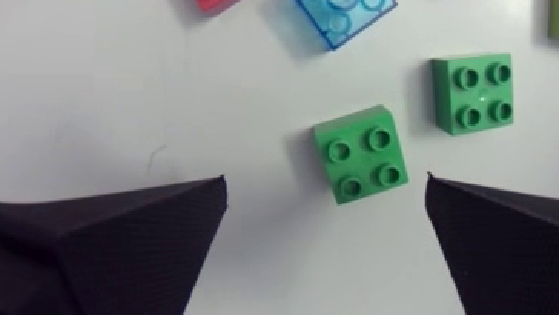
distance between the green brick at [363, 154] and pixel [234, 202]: 2.7 inches
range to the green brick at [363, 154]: 5.4 inches
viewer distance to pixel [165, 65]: 5.9 inches
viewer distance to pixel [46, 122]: 6.5 inches
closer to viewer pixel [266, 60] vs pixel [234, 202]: pixel [266, 60]
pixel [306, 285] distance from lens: 7.1 inches
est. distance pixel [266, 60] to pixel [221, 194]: 2.5 inches
